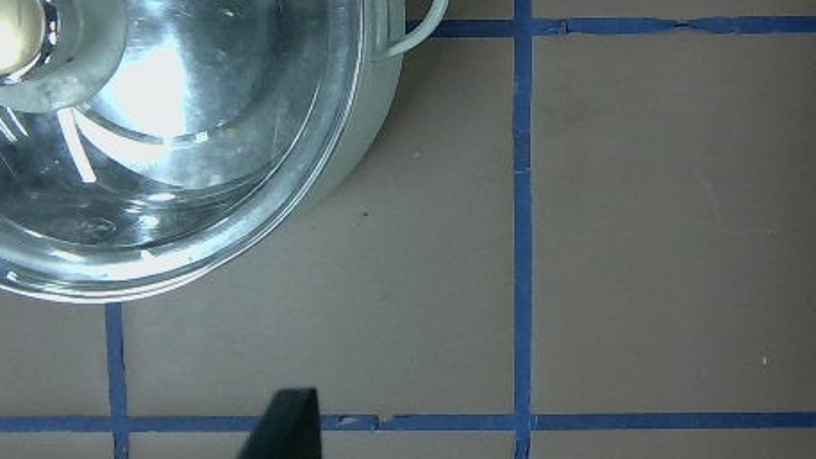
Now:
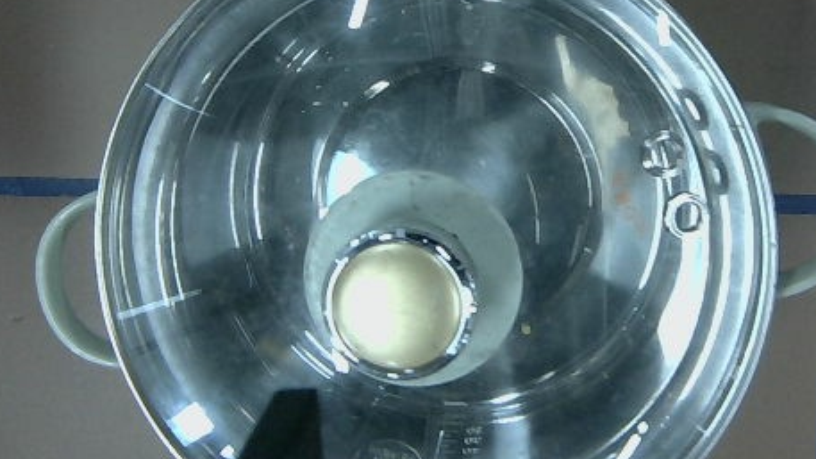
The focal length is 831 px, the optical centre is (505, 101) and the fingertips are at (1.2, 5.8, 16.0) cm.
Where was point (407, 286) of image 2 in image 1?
[4, 8]
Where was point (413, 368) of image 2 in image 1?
[0, 75]
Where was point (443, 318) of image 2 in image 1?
[30, 39]
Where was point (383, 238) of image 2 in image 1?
out of view
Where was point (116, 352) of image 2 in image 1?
out of view
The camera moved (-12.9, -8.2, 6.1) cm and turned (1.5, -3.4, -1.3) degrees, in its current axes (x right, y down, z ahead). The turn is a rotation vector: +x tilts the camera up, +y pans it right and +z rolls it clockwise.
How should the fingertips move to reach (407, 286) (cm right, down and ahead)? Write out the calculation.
Match in image 1: (4, 8)
Lens distortion: small
Corrected for the turn = (4, 8) rotated by (-1.5, 3.4, 1.3) degrees = (72, 22)
Parallax in x = 72 - 407 = -335 px
Pixels from centre = 72 - 505 = -433 px
Depth = (focal length × move right - pixels from centre × move ahead) / parallax = (831 × (-12.9) - (-433) × 6.1) / (-335) = (-10719.9 - (-2641.3)) / (-335) = -8078.6 / (-335) = 24.1 cm
Right of the camera = (x - centre x) × depth / focal length = (407 - 505) × 24.1 / 831 = -2.8 cm
Down from the camera = (y - centre y) × depth / focal length = (286 - 101) × 24.1 / 831 = 5.4 cm
Offset = (right, down, depth) - fingertips = (-2.8, 5.4, 24.1) - (1.2, 5.8, 16.0) = (-4.0, -0.4, 8.1) cm
Between the fingers? no
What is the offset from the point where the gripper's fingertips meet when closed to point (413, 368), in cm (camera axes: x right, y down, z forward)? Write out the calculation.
Match in image 1: (0, 75)
Lens distortion: small
Corrected for the turn = (0, 75) rotated by (-1.5, 3.4, 1.3) degrees = (66, 87)
Parallax in x = 66 - 413 = -347 px
Pixels from centre = 66 - 505 = -439 px
Depth = (focal length × move right - pixels from centre × move ahead) / parallax = (831 × (-12.9) - (-439) × 6.1) / (-347) = (-10719.9 - (-2677.9)) / (-347) = -8042 / (-347) = 23.2 cm
Right of the camera = (x - centre x) × depth / focal length = (413 - 505) × 23.2 / 831 = -2.6 cm
Down from the camera = (y - centre y) × depth / focal length = (368 - 101) × 23.2 / 831 = 7.5 cm
Offset = (right, down, depth) - fingertips = (-2.6, 7.5, 23.2) - (1.2, 5.8, 16.0) = (-3.8, 1.7, 7.2) cm
Between the fingers? no
